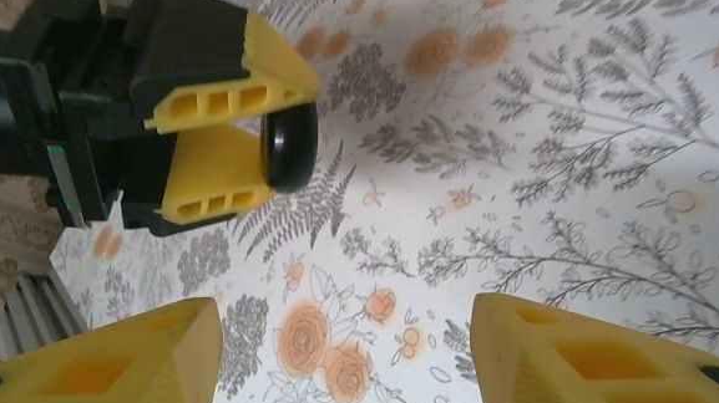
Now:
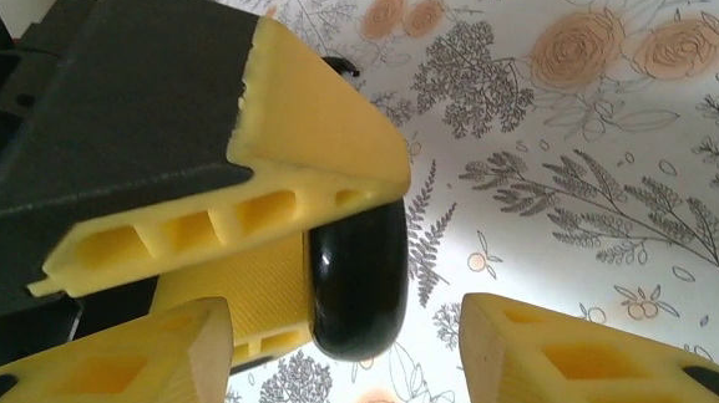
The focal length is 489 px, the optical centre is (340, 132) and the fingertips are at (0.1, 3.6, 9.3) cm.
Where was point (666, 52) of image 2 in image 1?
[479, 49]
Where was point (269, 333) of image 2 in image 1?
[238, 190]
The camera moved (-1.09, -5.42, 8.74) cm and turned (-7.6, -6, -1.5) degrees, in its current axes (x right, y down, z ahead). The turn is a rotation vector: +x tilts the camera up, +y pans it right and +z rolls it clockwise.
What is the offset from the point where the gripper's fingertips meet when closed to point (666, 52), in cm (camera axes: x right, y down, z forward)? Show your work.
In image 1: (479, 49)
Lens distortion: small
Corrected for the turn = (479, 49) rotated by (7.6, 6, 1.5) degrees = (545, -20)
Shift in x = 545 − 666 = -121 px
Pixels from centre = 545 − 340 = 205 px
Depth = (focal length × move right − pixels from centre × move ahead) / shift = (489 × (-1.09) − 205 × 8.74) / (-121) = (-533.01 − 1791.7) / (-121) = -2324.71 / (-121) = 19.2 cm
Right of the camera ≈ 13.0 cm
Down from the camera ≈ -3.2 cm
From the fingertips = (right, down, depth) − fingertips = (13.0, -3.2, 19.2) − (0.1, 3.6, 9.3) = (12.9, -6.8, 9.9) cm
Between the fingers? no
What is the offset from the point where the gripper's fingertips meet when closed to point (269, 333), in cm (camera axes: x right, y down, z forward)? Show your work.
In image 1: (238, 190)
Lens distortion: small
Corrected for the turn = (238, 190) rotated by (7.6, 6, 1.5) degrees = (290, 122)
Shift in y = 122 − 333 = -211 px
Pixels from centre = 122 − 132 = -10 px
Depth = (focal length × move down − pixels from centre × move ahead) / shift = (489 × (-5.42) − (-10) × 8.74) / (-211) = (-2650.38 − (-87.4)) / (-211) = -2562.98 / (-211) = 12.1 cm
Right of the camera = (x − centre x) × depth / focal length = (269 − 340) × 12.1 / 489 = -1.8 cm
Down from the camera = (y − centre y) × depth / focal length = (333 − 132) × 12.1 / 489 = 5.0 cm
From the fingertips = (right, down, depth) − fingertips = (-1.8, 5.0, 12.1) − (0.1, 3.6, 9.3) = (-1.9, 1.4, 2.8) cm
Between the fingers? no
